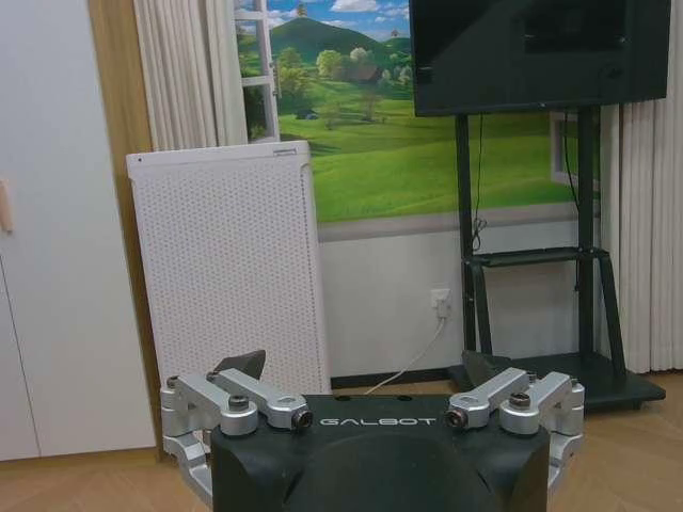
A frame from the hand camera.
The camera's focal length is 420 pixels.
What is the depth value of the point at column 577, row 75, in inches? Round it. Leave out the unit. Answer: 61
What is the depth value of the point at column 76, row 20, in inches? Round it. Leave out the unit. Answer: 49
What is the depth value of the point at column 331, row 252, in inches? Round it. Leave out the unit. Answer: 74
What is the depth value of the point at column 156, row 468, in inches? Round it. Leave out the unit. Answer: 57
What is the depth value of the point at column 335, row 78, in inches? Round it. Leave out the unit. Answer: 69
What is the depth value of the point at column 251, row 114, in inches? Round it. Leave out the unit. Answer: 70
